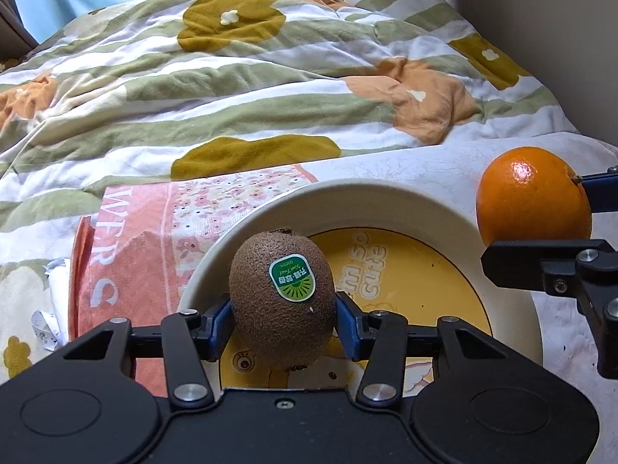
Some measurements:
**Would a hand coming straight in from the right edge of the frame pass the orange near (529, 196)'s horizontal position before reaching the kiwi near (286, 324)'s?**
yes

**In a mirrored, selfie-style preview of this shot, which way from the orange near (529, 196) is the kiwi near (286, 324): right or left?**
right

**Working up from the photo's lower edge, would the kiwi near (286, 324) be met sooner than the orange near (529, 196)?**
yes

